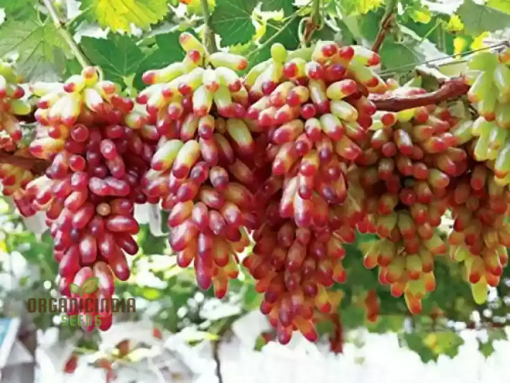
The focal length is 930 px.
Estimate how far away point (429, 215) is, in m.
1.060
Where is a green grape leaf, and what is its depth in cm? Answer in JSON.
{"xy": [408, 51], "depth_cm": 147.1}
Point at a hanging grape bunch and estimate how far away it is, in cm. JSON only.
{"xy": [307, 174], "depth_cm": 93.4}
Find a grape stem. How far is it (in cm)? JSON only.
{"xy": [422, 99], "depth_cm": 104.3}
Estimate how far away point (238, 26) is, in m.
1.352
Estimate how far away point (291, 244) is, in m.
1.023
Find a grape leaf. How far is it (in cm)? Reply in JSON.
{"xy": [113, 55], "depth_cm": 127.4}
